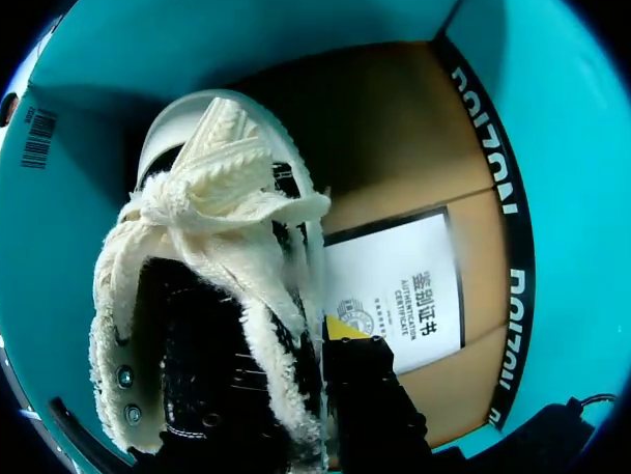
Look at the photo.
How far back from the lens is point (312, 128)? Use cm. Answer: approx. 13.4 cm
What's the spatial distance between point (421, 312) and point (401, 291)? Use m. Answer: approx. 0.022 m
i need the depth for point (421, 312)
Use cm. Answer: approx. 13.0 cm
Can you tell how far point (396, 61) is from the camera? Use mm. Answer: approx. 124 mm
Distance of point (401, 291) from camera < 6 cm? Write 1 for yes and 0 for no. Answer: 0
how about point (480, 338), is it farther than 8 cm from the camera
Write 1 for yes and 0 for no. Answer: 1
